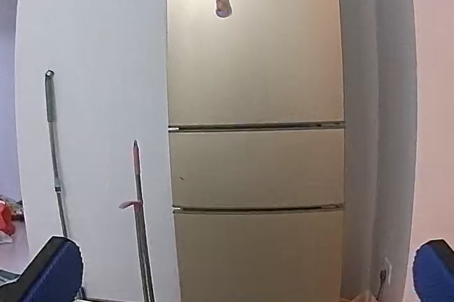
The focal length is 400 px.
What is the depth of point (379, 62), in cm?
161.2
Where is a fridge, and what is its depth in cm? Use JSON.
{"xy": [254, 37], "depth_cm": 114.1}
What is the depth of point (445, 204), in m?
1.214
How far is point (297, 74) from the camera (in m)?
1.141
